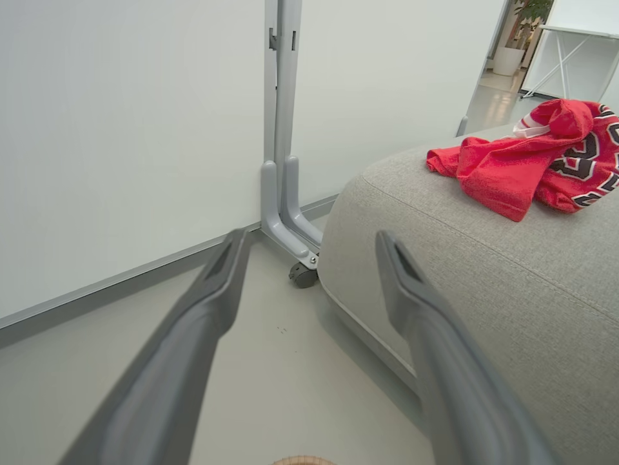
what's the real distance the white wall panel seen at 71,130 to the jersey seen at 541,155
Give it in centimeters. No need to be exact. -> 62
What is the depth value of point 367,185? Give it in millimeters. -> 474
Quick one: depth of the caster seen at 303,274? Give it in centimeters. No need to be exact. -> 70
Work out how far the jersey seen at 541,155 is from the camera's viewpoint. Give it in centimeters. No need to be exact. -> 36
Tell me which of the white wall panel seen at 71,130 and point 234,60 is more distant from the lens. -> point 234,60
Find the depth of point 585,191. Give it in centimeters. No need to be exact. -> 35
